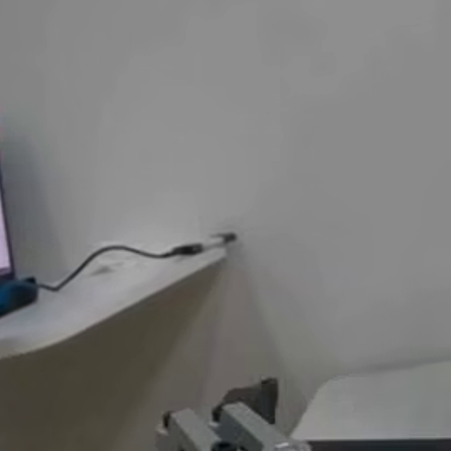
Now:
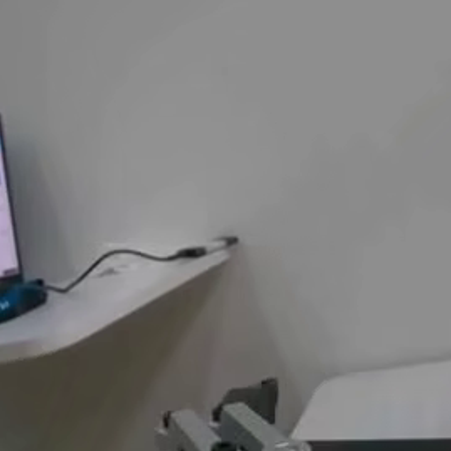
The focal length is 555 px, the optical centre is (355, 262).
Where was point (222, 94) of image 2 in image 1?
[219, 86]
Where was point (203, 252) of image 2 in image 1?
[200, 249]
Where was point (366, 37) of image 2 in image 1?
[367, 26]
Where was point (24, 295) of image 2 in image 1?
[13, 293]
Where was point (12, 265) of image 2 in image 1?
[4, 264]
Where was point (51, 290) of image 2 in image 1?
[42, 288]
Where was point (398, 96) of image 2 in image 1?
[400, 87]
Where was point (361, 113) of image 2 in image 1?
[362, 104]
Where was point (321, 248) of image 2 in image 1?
[321, 245]
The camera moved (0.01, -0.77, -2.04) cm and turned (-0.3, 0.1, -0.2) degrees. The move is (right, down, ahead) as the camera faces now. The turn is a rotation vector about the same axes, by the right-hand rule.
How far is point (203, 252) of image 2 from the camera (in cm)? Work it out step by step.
Same point in image 1: (200, 249)
Lens distortion: small
Corrected for the turn = (200, 249) rotated by (0.3, -0.1, 0.2) degrees = (199, 246)
Shift in y = 246 − 252 = -6 px, too small to triangulate
Estimated depth ≈ 69.3 cm
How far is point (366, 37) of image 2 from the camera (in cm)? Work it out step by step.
Same point in image 1: (367, 26)
Lens distortion: small
Corrected for the turn = (367, 26) rotated by (0.3, -0.1, 0.2) degrees = (367, 23)
Shift in y = 23 − 37 = -14 px
Pixels from centre = 23 − 262 = -239 px
Depth = (focal length × move down − pixels from centre × move ahead) ÷ shift = (555 × (-0.77) − (-239) × (-2.04)) ÷ (-14) = (-427.35 − 487.56) ÷ (-14) = -914.91 ÷ (-14) = 65.4 cm
